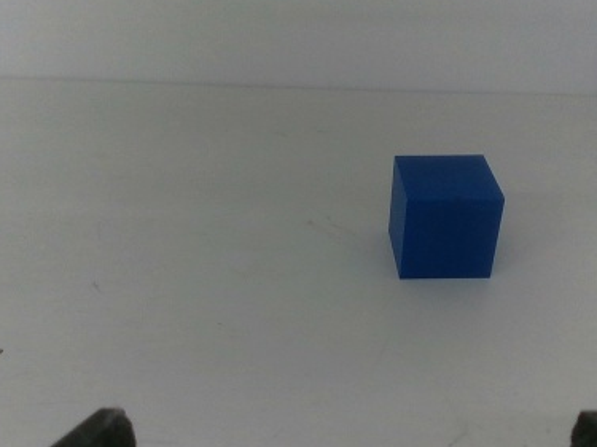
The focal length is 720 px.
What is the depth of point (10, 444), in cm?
30.0
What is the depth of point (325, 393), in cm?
32.6
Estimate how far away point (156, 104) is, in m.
0.597
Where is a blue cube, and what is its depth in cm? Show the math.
Location: (446, 215)
Endpoints: (445, 156), (447, 277)
Apparent span = √((447 - 445)² + (277 - 156)²) = 121 px
Physical span ≈ 6.8 cm
Distance from the camera = focal length × physical span / apparent span = 720 × 6.8 / 121 = 40.5 cm
